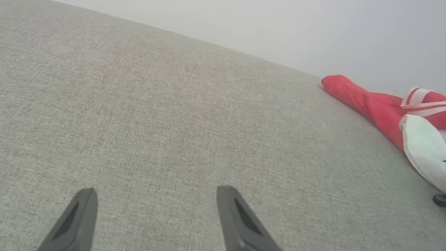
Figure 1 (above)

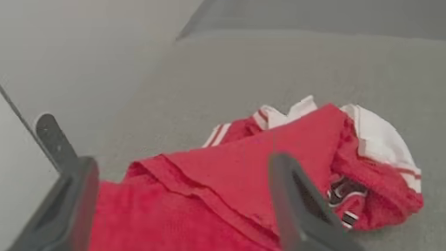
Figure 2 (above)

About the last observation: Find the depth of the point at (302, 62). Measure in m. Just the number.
0.563

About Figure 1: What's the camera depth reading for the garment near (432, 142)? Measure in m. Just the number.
0.288

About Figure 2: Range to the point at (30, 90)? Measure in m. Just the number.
0.540

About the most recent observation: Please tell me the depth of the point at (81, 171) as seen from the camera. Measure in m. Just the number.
0.095

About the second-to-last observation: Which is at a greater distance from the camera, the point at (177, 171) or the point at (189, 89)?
point at (189, 89)

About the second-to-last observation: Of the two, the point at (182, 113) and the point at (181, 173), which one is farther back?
point at (182, 113)

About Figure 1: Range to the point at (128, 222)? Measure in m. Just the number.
0.159

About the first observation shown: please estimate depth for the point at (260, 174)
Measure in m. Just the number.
0.220

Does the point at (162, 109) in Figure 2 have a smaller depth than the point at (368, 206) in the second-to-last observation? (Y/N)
N

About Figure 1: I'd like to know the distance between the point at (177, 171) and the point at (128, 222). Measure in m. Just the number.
0.049

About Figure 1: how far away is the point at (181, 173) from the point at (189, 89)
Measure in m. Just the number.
0.103

